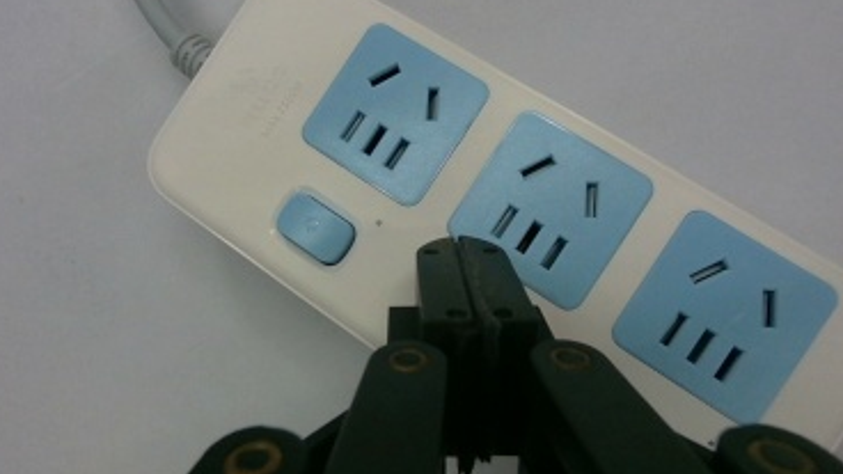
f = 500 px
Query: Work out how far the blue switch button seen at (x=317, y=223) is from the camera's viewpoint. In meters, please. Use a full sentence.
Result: The distance from the camera to the blue switch button seen at (x=317, y=223) is 0.116 m.
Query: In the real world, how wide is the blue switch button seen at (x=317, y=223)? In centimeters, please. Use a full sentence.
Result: The estimated width of the blue switch button seen at (x=317, y=223) is 1.1 cm.
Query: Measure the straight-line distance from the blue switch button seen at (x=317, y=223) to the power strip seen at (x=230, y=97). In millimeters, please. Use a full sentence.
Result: The vector from the blue switch button seen at (x=317, y=223) to the power strip seen at (x=230, y=97) has a length of 40 mm.
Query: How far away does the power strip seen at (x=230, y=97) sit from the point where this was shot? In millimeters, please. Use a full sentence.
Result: The power strip seen at (x=230, y=97) has a depth from the camera of 124 mm.
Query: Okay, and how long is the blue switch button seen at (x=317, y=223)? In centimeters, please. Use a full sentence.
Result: At full length, the blue switch button seen at (x=317, y=223) measures close to 1.8 cm.
